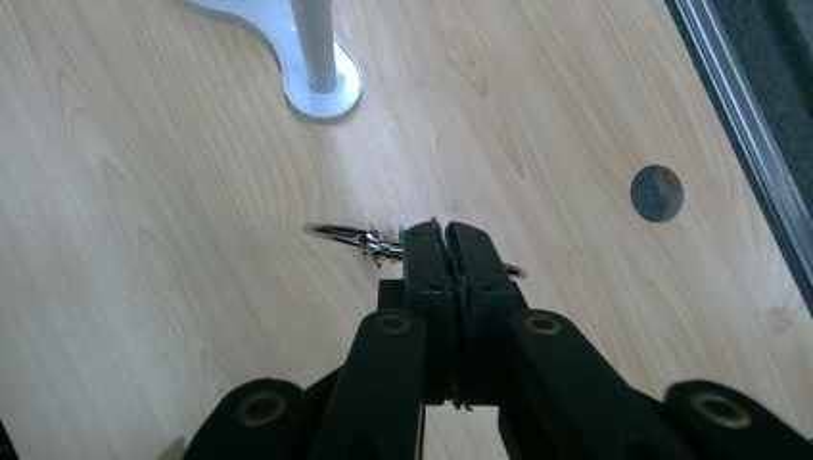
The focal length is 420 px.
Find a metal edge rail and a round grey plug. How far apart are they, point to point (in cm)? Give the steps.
Metal edge rail: at (737, 106), depth ≈ 105.1 cm
Round grey plug: at (658, 194), depth ≈ 35.4 cm
Offset in the image plane ≈ 69.2 cm
Depth offset = 105.1 − 35.4 = 69.7 cm
Total distance = √(offset in the image plane² + depth offset²) = √(69.2² + 69.7²) = 98.2 cm
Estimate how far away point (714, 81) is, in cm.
105.8
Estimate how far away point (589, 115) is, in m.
0.346
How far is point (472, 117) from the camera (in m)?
0.332
